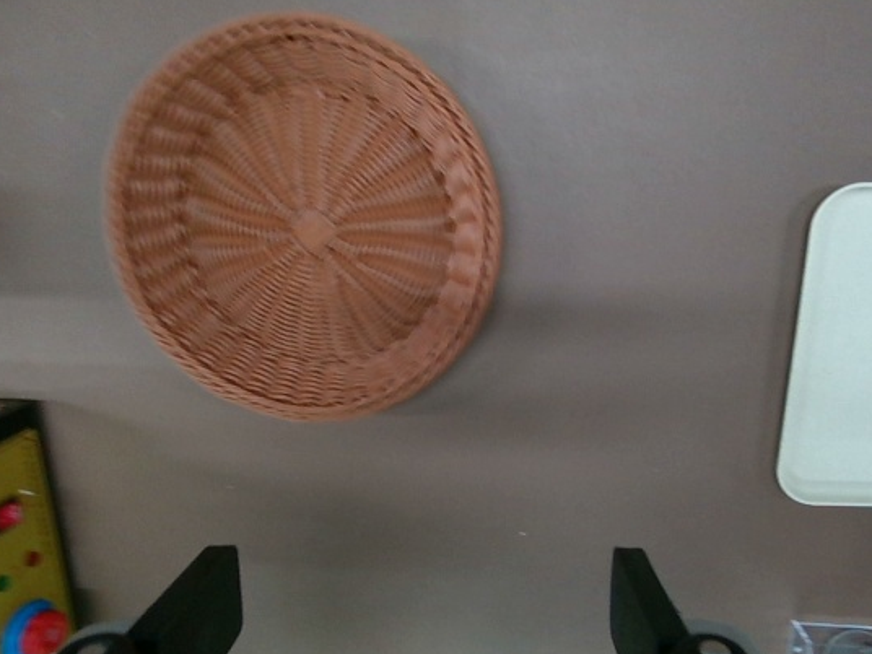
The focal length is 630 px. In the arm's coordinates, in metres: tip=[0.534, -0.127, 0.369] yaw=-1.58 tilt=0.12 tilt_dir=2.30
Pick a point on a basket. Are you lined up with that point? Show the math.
Basket: pixel (305, 215)
Spot straight below the gripper: (501, 308)
Offset right in the picture ≈ -0.154 m
Offset up in the picture ≈ 0.077 m
Picture right, in the arm's axes = (cos(yaw), sin(yaw)) = (cos(-1.58), sin(-1.58)) = (-0.009, -1.000)
Picture up, in the arm's axes = (-sin(yaw), cos(yaw)) = (1.000, -0.009)
Move = offset right × picture right + offset up × picture up = -0.154 × (-0.009, -1.000) + 0.077 × (1.000, -0.009) = (0.078, 0.153) m
Target = tip + move = (0.534, -0.127) + (0.078, 0.153) = (0.612, 0.026) m
Length of the move = √(0.078² + 0.153²) = 0.172 m
Lined up (within 0.02 m)? 0.172 ≥ 0.02, so no
